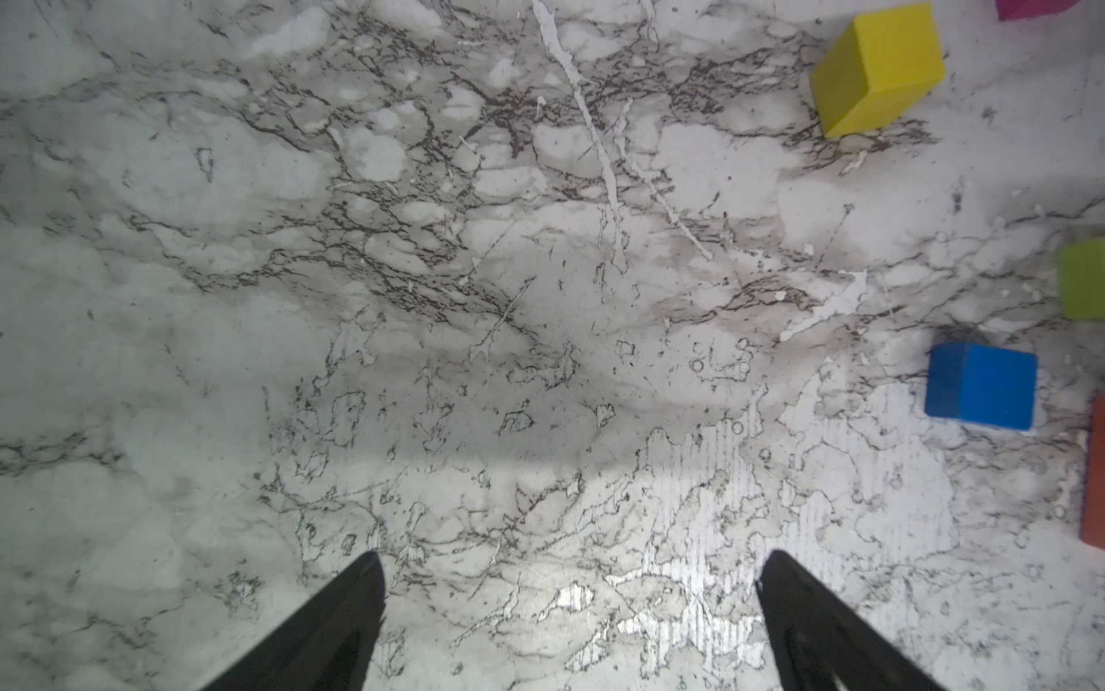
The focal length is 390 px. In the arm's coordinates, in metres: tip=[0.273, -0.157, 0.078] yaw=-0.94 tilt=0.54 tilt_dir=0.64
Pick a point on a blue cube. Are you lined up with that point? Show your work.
Blue cube: pixel (980, 378)
Going straight down, the gripper lands at: (564, 491)
Error right in the image ≈ 0.167 m
Error up in the image ≈ 0.047 m
Image right, in the arm's axes = (cos(yaw), sin(yaw)) = (cos(-0.94), sin(-0.94)) = (0.590, -0.808)
Image up, in the arm's axes = (-sin(yaw), cos(yaw)) = (0.808, 0.590)
Move = error right × image right + error up × image up = 0.167 × (0.590, -0.808) + 0.047 × (0.808, 0.590) = (0.137, -0.107) m
Target = tip + move = (0.273, -0.157) + (0.137, -0.107) = (0.410, -0.264) m
Length of the move = √(0.137² + (-0.107)²) = 0.174 m
Lined up (within 0.02 m)? 0.174 ≥ 0.02, so no
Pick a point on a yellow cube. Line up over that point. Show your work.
Yellow cube: pixel (880, 68)
Going straight down, the gripper lands at: (564, 491)
Error right in the image ≈ 0.122 m
Error up in the image ≈ 0.159 m
Image right, in the arm's axes = (cos(yaw), sin(yaw)) = (cos(-0.94), sin(-0.94)) = (0.590, -0.808)
Image up, in the arm's axes = (-sin(yaw), cos(yaw)) = (0.808, 0.590)
Move = error right × image right + error up × image up = 0.122 × (0.590, -0.808) + 0.159 × (0.808, 0.590) = (0.200, -0.005) m
Target = tip + move = (0.273, -0.157) + (0.200, -0.005) = (0.473, -0.162) m
Length of the move = √(0.200² + (-0.005)²) = 0.200 m
Already lined up (within 0.02 m)? 0.200 ≥ 0.02, so no
